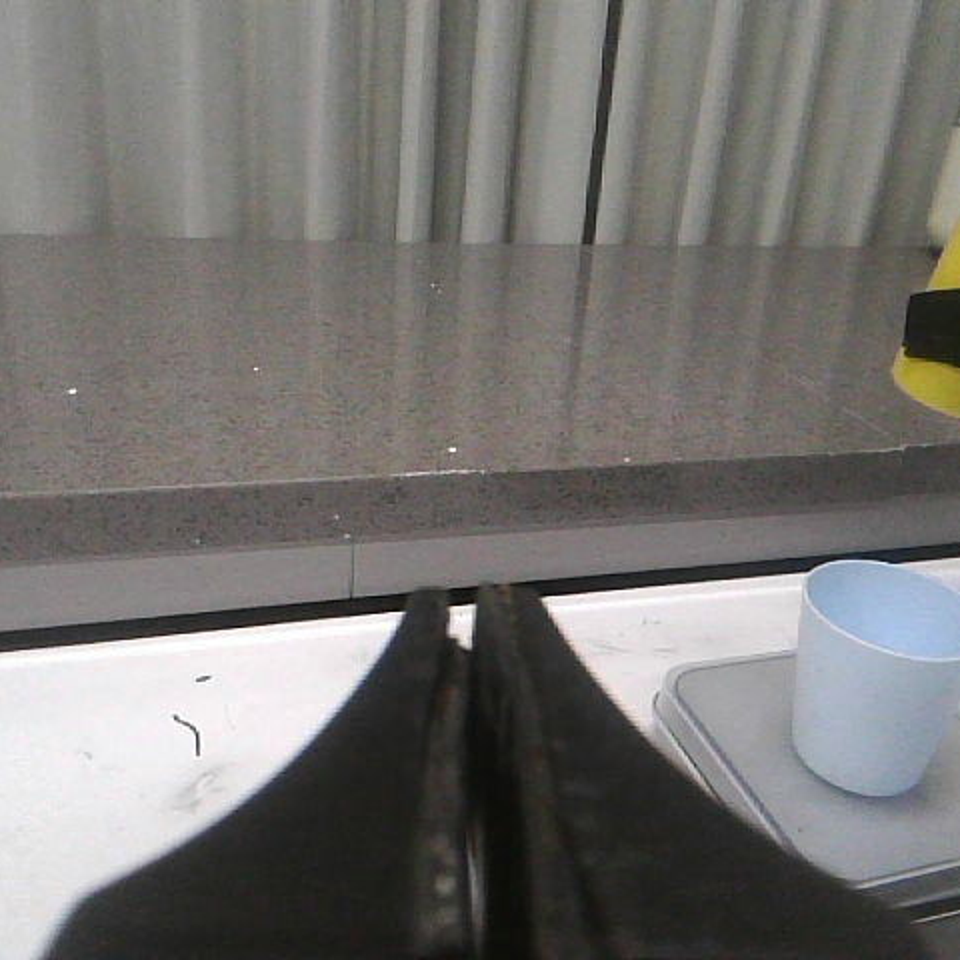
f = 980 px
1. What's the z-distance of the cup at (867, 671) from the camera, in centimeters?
40.0 cm
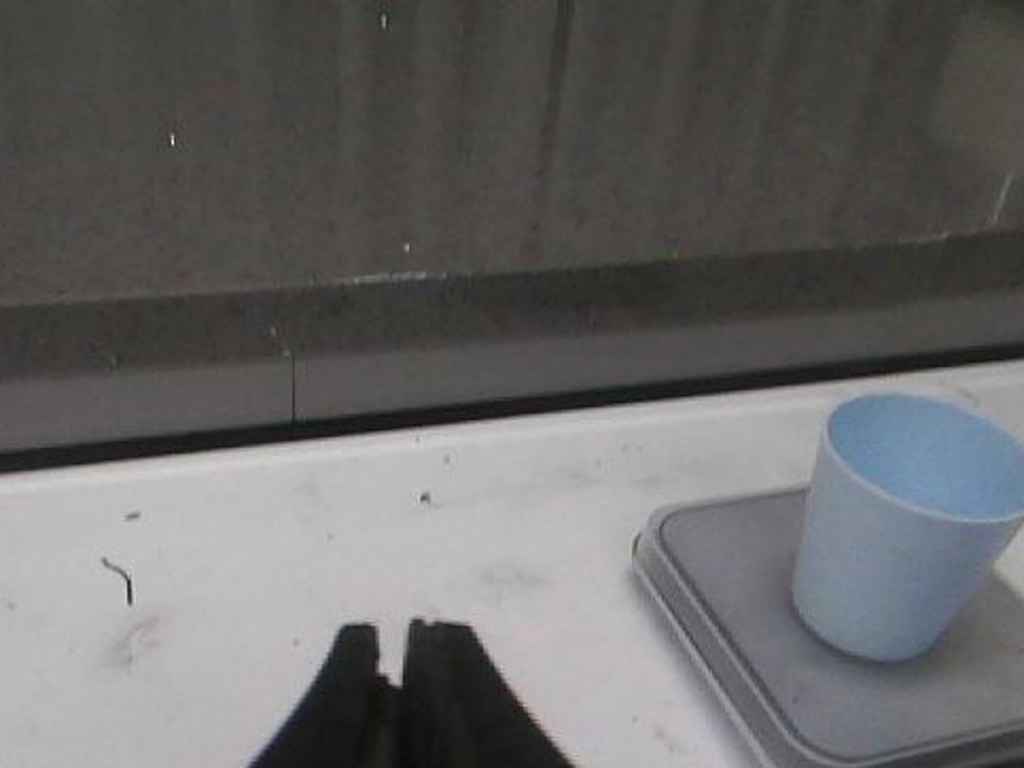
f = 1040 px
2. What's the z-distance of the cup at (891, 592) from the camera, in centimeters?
38.0 cm
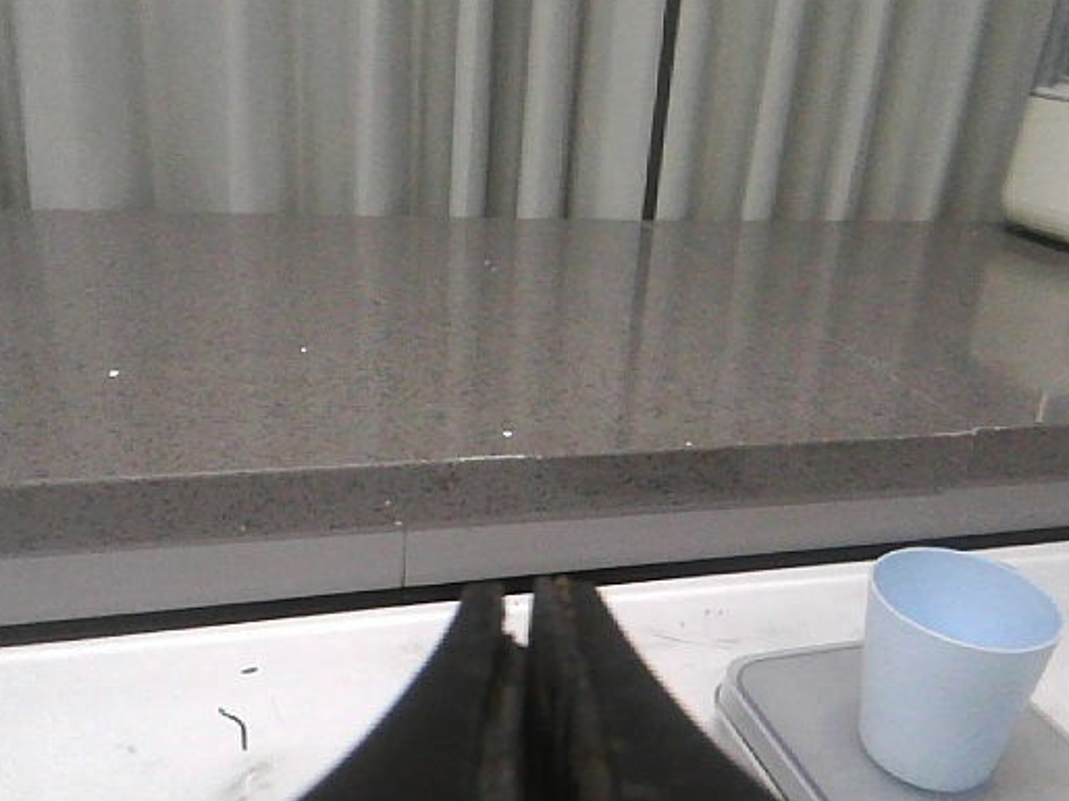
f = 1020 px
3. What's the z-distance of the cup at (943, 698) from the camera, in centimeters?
40.9 cm
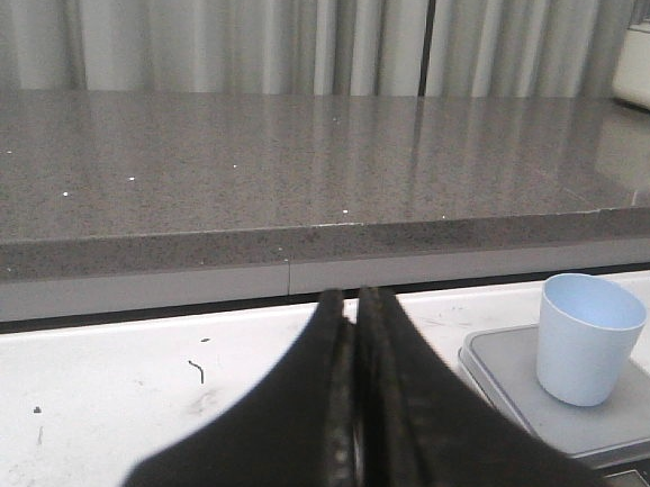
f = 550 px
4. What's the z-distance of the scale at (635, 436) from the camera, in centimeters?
41.3 cm
